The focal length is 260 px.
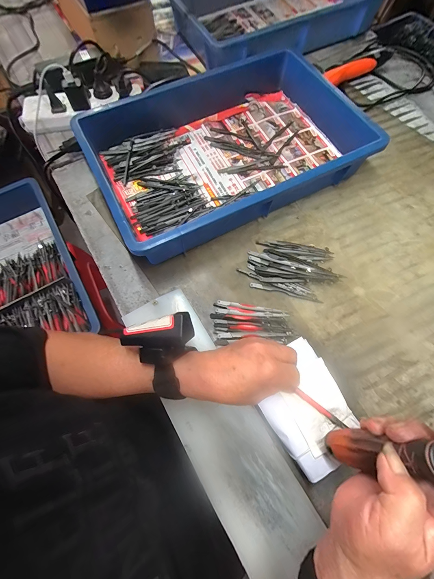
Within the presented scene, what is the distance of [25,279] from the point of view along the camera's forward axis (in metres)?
0.541

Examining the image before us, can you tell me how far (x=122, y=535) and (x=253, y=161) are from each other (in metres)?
0.517

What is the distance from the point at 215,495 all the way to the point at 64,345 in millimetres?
233

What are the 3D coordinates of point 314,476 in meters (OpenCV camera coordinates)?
(0.102, 0.195, 0.272)

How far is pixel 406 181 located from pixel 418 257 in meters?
0.153

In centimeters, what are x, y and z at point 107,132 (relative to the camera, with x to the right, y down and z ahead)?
(-18.9, -27.0, 44.7)

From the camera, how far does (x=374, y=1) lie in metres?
0.562

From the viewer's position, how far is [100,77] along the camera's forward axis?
48.8cm

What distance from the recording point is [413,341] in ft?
1.187

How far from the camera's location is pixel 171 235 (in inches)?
13.31

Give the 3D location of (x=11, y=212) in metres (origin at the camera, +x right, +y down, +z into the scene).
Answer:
(-0.485, -0.182, 0.613)

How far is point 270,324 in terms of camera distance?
0.357 m

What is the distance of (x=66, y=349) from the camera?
0.272 m

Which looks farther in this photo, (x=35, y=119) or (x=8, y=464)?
(x=35, y=119)

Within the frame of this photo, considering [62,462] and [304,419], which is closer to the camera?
[62,462]

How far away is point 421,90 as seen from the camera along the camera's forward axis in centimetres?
54.5

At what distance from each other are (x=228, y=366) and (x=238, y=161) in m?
0.378

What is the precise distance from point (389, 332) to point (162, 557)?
1.196 feet

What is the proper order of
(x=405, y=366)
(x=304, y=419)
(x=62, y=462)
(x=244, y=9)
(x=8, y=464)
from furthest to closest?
(x=244, y=9) → (x=405, y=366) → (x=304, y=419) → (x=62, y=462) → (x=8, y=464)

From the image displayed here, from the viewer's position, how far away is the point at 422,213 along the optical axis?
0.443m

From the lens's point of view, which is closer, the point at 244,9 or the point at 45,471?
the point at 45,471

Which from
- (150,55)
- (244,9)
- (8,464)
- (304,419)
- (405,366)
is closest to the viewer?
(8,464)

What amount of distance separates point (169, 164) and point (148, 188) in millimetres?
62
